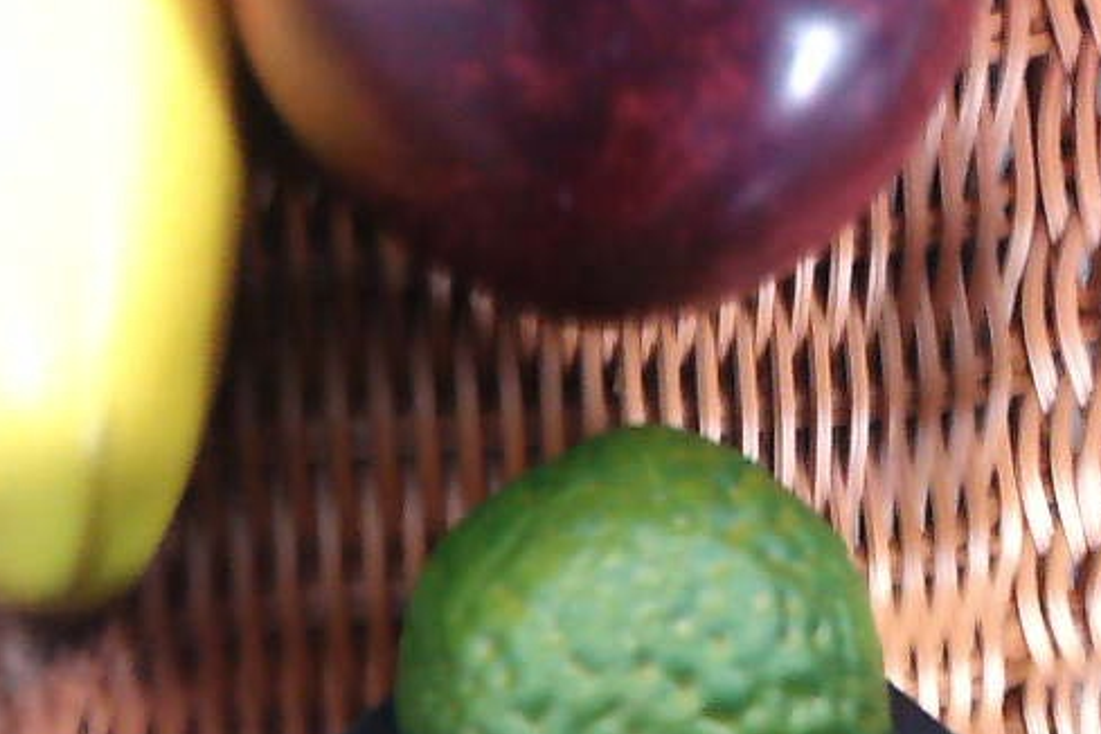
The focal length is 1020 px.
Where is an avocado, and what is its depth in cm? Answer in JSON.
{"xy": [640, 696], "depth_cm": 8.1}
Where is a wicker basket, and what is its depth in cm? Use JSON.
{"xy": [1081, 356], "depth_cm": 13.9}
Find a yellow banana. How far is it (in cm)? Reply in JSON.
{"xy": [46, 246], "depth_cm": 9.2}
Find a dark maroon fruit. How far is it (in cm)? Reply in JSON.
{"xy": [611, 86], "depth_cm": 8.0}
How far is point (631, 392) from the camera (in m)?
0.14
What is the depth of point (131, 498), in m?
0.10
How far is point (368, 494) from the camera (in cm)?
14.0
